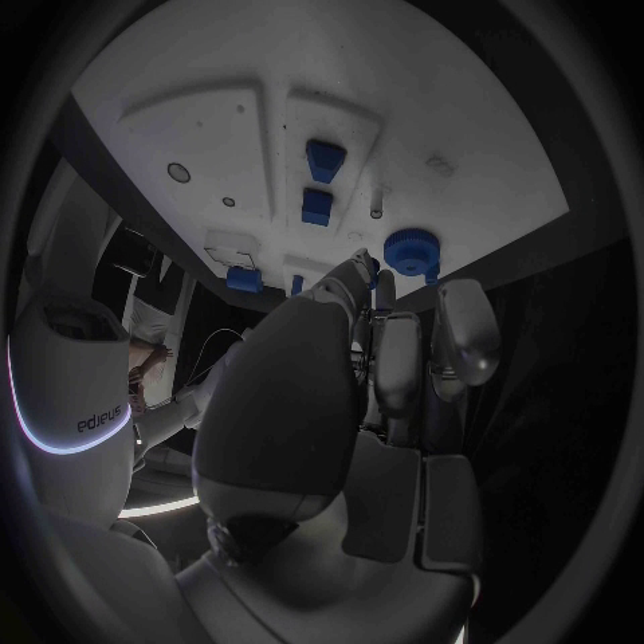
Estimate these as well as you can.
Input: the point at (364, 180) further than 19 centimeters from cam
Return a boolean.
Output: False
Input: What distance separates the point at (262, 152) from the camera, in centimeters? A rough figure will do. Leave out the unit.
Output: 10
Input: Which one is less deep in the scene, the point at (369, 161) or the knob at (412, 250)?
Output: point at (369, 161)
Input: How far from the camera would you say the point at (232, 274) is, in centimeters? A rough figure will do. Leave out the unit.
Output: 29
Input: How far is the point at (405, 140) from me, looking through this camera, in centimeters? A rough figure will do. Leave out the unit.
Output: 8
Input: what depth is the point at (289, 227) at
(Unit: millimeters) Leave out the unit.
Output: 170
